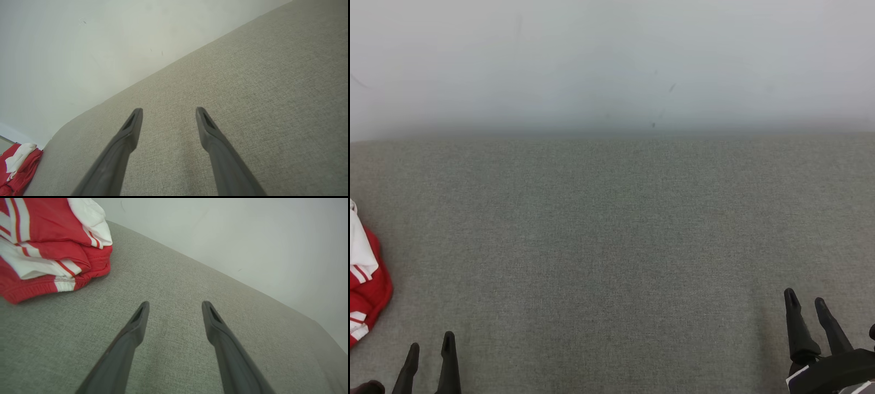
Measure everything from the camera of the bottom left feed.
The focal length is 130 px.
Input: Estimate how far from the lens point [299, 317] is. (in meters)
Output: 0.433 m
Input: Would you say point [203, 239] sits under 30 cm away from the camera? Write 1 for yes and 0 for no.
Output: 0
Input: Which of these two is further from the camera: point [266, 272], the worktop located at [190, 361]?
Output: point [266, 272]
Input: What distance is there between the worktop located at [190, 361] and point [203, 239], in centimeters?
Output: 50.5 cm
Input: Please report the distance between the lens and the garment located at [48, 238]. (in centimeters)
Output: 13.9 cm
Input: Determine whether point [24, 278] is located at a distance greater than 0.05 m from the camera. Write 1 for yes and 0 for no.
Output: 1
